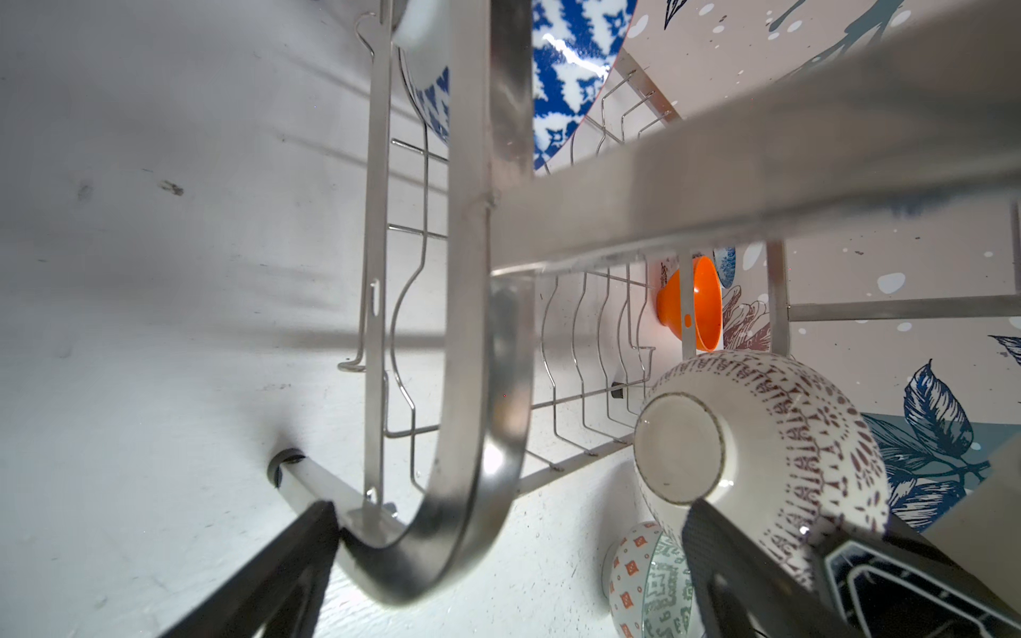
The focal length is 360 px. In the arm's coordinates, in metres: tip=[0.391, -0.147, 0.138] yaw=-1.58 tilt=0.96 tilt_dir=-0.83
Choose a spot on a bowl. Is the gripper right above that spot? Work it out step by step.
Bowl: pixel (753, 437)
Where the gripper would land: (325, 445)
Offset right in the picture: about 0.114 m
Offset up in the picture: about 0.007 m
Picture right, in the arm's axes = (cos(yaw), sin(yaw)) = (cos(-1.58), sin(-1.58)) = (-0.009, -1.000)
Picture up, in the arm's axes = (-sin(yaw), cos(yaw)) = (1.000, -0.009)
Move = offset right * picture right + offset up * picture up = 0.114 * (-0.009, -1.000) + 0.007 * (1.000, -0.009) = (0.006, -0.114) m
New position = tip + move = (0.391, -0.147) + (0.006, -0.114) = (0.397, -0.261) m
Distance to move = sqrt(0.006^2 + (-0.114)^2) = 0.114 m
Lined up (within 0.02 m)? 0.114 >= 0.02, so no
